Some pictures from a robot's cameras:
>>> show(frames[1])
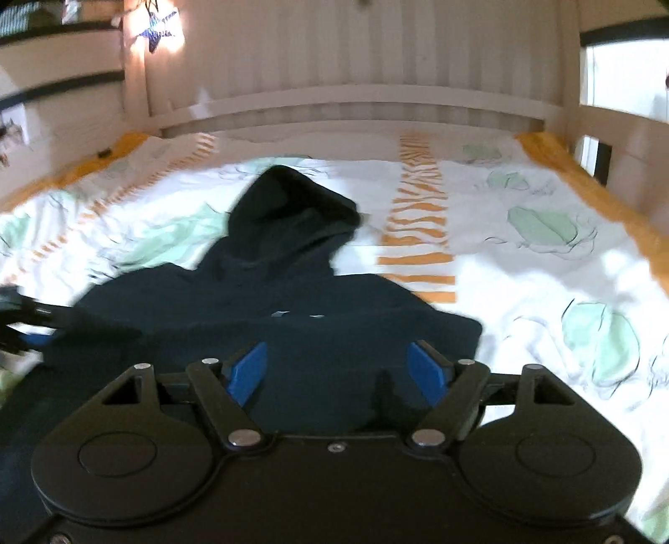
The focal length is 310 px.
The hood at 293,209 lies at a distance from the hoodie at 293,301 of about 9 inches.
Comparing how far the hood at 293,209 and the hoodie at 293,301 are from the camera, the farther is the hood.
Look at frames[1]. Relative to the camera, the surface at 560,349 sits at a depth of 9 inches.
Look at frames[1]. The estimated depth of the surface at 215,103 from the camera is 43 inches.
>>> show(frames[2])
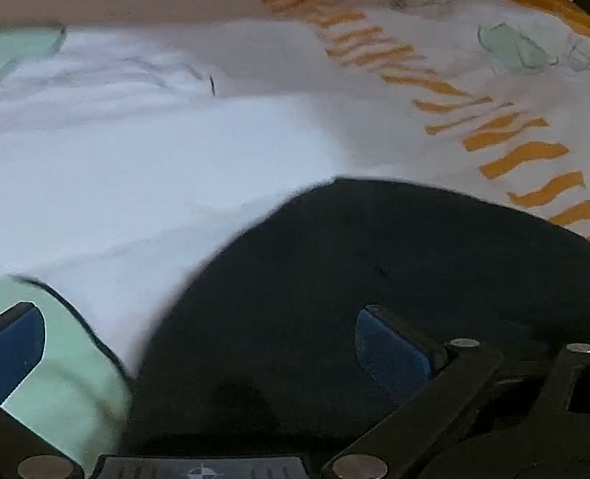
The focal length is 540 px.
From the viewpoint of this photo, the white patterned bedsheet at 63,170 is 12 inches away.
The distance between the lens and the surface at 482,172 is 14 inches.
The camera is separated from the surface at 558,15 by 28 inches.
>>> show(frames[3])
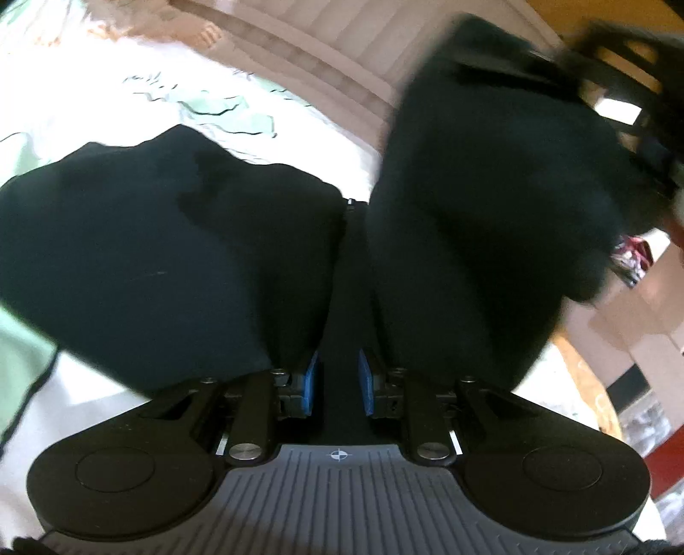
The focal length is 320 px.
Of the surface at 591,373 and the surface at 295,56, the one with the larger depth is the surface at 295,56.
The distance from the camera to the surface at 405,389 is 4 inches.
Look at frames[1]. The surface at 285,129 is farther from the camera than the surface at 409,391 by 35 inches.
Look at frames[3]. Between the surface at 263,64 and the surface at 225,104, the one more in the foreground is the surface at 225,104.
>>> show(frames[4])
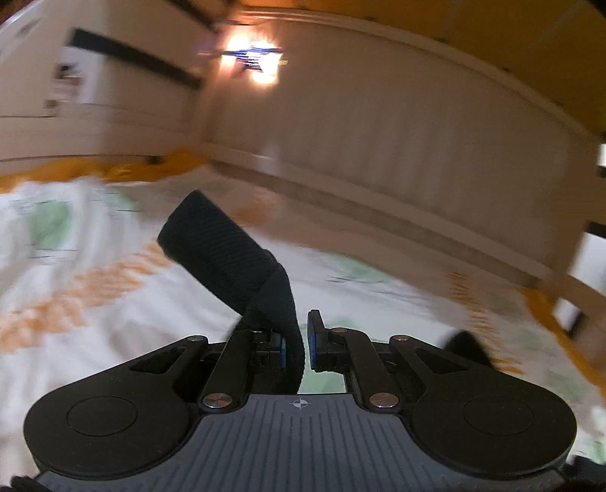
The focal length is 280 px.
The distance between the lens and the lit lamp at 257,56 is 41 inches.
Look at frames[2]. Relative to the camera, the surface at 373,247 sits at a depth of 10 inches.
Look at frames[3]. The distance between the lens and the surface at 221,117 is 16 inches.
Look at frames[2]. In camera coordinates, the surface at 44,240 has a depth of 10 inches.
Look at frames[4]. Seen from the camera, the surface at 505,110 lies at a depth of 35 inches.
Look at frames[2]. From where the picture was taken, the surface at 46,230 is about 11 inches away.
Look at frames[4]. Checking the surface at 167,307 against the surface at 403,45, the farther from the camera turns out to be the surface at 403,45.
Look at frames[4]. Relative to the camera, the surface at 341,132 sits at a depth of 43 inches.
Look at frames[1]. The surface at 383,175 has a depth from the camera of 27 inches.
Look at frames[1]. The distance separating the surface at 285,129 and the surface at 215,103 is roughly 14 inches.
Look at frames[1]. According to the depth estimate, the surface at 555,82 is 30 inches from the camera.
